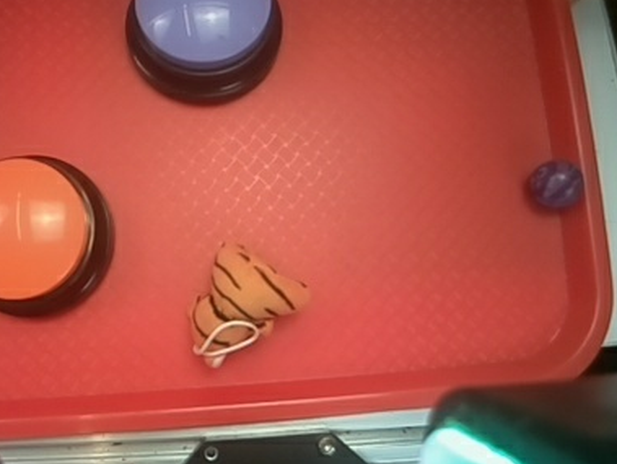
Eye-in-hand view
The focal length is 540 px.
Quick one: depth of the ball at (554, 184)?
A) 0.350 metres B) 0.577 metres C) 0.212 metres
A)
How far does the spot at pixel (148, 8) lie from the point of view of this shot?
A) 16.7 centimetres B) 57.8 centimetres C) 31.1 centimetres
C)
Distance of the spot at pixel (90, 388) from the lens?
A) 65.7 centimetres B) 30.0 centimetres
B)
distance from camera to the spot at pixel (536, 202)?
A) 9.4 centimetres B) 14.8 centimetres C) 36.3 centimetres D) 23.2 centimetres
C)
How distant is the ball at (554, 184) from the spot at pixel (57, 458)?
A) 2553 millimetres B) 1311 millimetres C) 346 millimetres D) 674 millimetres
C)
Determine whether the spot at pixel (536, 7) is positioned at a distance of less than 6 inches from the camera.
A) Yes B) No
B)
